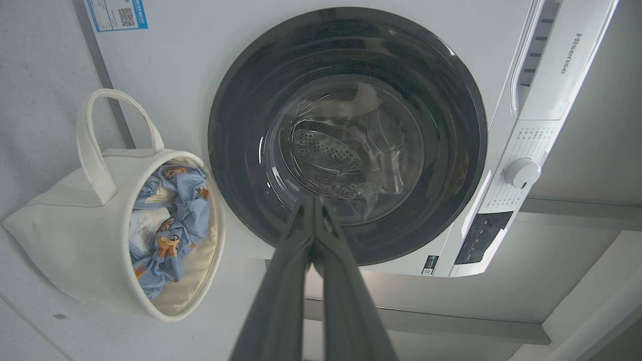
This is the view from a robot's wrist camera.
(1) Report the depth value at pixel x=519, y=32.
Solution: 335 mm.
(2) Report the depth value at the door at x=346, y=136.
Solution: 485 mm.
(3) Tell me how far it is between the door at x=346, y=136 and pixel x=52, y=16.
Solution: 529 mm.
